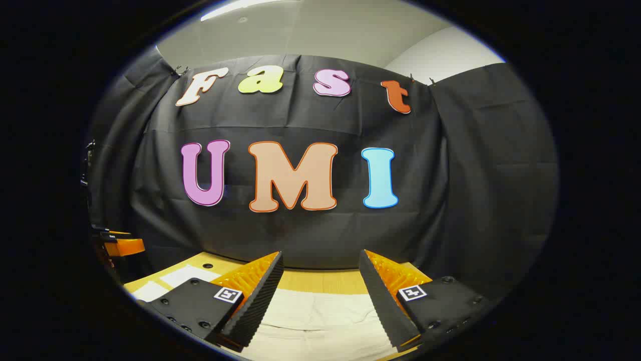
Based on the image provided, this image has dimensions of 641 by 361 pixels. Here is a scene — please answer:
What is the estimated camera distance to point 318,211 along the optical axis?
640 mm

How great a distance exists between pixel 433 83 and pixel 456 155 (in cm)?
77.6

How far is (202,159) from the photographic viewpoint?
548 mm

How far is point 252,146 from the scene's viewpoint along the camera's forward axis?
0.595m

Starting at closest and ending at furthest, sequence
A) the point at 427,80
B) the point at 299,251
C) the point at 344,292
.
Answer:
1. the point at 344,292
2. the point at 299,251
3. the point at 427,80

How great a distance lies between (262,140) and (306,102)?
30.7 centimetres

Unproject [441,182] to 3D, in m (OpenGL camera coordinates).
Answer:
(0.671, 0.014, -0.713)

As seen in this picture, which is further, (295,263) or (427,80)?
(427,80)

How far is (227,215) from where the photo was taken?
1.915ft

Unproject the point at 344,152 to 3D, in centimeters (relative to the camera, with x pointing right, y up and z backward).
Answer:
(10.0, 15.6, -67.9)

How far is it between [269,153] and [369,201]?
47.6 cm

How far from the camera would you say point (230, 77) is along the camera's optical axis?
58.5 cm

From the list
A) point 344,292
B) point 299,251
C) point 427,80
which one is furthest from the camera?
point 427,80

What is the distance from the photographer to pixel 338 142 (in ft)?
2.217

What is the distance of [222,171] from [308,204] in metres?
0.389

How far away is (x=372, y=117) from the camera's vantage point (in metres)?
0.728

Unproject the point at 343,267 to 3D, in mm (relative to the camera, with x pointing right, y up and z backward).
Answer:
(103, -439, -648)

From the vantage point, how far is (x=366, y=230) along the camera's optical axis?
0.650 m

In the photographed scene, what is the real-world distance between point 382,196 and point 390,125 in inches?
17.12

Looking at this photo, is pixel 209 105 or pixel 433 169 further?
pixel 433 169

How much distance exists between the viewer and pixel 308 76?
27.99 inches

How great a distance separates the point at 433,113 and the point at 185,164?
1514 mm

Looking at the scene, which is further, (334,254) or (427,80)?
(427,80)
